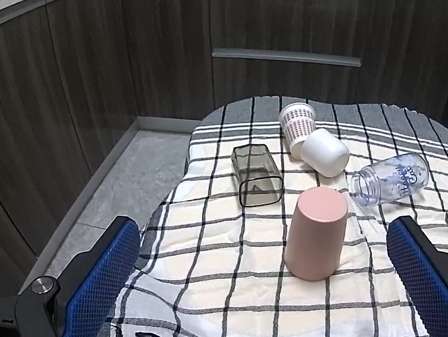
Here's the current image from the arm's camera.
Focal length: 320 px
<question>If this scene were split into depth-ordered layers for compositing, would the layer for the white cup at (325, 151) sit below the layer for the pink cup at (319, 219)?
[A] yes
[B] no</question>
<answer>A</answer>
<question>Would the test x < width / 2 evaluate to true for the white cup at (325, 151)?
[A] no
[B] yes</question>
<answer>A</answer>
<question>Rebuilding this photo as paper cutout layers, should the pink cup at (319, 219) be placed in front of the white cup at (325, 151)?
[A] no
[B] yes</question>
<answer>B</answer>
